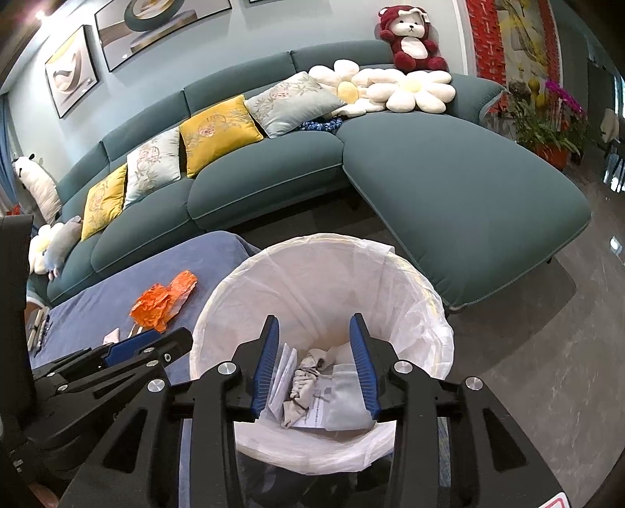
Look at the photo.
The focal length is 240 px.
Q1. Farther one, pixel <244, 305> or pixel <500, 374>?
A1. pixel <500, 374>

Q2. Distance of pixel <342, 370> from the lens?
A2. 314 millimeters

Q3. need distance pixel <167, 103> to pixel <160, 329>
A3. 1508 millimeters

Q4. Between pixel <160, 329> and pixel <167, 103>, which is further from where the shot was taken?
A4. pixel <167, 103>

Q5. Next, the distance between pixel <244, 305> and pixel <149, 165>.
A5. 1247 millimeters

